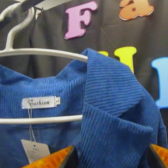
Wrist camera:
Between the white neck label at x=40, y=102 and the spot at x=26, y=34, the distance is one hundred nineteen centimetres.
Along the camera's viewing axis, the white neck label at x=40, y=102 is eighteen centimetres out.
Of the spot at x=104, y=12 and the spot at x=26, y=34, the one farther from the camera is the spot at x=26, y=34.
Straight-line distance, the spot at x=29, y=71 to the spot at x=112, y=32: seventy-two centimetres.
